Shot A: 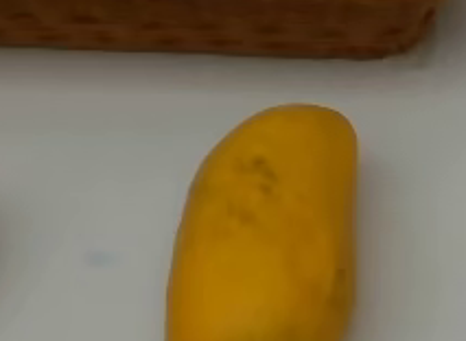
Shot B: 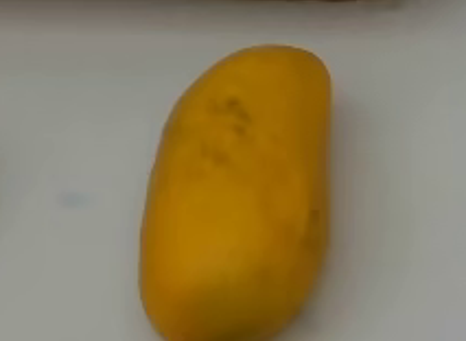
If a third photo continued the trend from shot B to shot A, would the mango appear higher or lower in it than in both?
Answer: lower
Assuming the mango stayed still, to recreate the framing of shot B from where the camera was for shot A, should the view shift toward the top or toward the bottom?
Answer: toward the bottom
